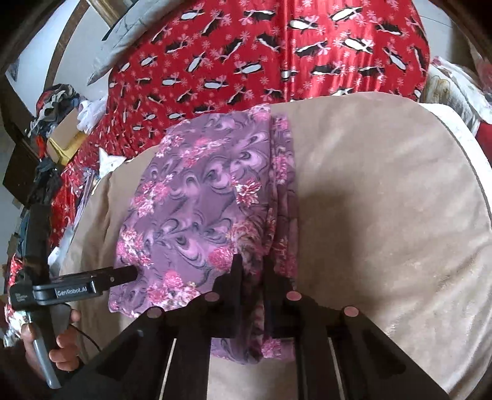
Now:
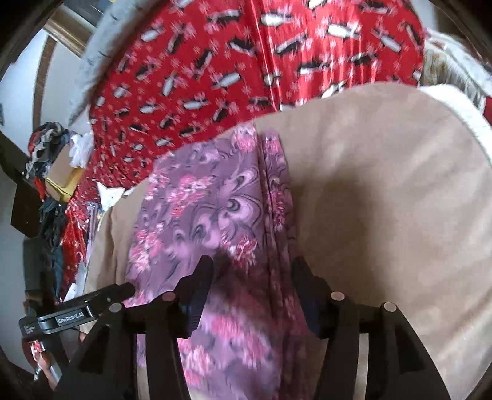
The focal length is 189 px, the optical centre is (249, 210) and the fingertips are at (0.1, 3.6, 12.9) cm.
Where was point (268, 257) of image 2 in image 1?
[268, 199]
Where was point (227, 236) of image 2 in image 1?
[235, 177]
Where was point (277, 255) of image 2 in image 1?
[277, 200]
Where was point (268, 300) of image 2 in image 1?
[263, 230]
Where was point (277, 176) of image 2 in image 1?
[283, 146]
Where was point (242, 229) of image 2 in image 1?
[250, 173]
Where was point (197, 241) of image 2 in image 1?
[208, 182]
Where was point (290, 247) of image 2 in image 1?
[289, 197]
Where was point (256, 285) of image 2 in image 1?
[256, 214]
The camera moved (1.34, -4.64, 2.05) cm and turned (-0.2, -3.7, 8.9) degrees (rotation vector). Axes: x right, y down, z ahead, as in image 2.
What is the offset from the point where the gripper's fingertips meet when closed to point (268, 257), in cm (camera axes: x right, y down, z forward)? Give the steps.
Match in image 1: (268, 199)
Lens distortion: small
Corrected for the turn = (268, 199) rotated by (0.2, 3.7, -8.9) degrees = (278, 194)
Parallax in y = 194 - 257 = -63 px
Pixels from centre = 194 - 210 = -16 px
Depth = (focal length * move down - pixels from centre * move ahead) / parallax = (189 * (-4.64) - (-16) * 2.05) / (-63) = (-876.96 - (-32.8)) / (-63) = -844.16 / (-63) = 13.4 cm
Right of the camera = (x - centre x) * depth / focal length = (268 - 249) * 13.4 / 189 = 1.3 cm
Down from the camera = (y - centre y) * depth / focal length = (257 - 210) * 13.4 / 189 = 3.3 cm
From the fingertips = (right, down, depth) - fingertips = (1.3, 3.3, 13.4) - (0.1, 3.6, 12.9) = (1.2, -0.3, 0.5) cm
If I closed now, would that point be between the fingertips? maybe
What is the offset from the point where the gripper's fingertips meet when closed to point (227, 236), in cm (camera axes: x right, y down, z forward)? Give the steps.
Match in image 1: (235, 177)
Lens distortion: small
Corrected for the turn = (235, 177) rotated by (0.2, 3.7, -8.9) degrees = (242, 178)
Parallax in y = 178 - 236 = -58 px
Pixels from centre = 178 - 210 = -32 px
Depth = (focal length * move down - pixels from centre * move ahead) / parallax = (189 * (-4.64) - (-32) * 2.05) / (-58) = (-876.96 - (-65.6)) / (-58) = -811.36 / (-58) = 14.0 cm
Right of the camera = (x - centre x) * depth / focal length = (227 - 249) * 14.0 / 189 = -1.6 cm
Down from the camera = (y - centre y) * depth / focal length = (236 - 210) * 14.0 / 189 = 1.9 cm
From the fingertips = (right, down, depth) - fingertips = (-1.6, 1.9, 14.0) - (0.1, 3.6, 12.9) = (-1.7, -1.7, 1.1) cm
If I closed now, would that point be between the fingertips? maybe
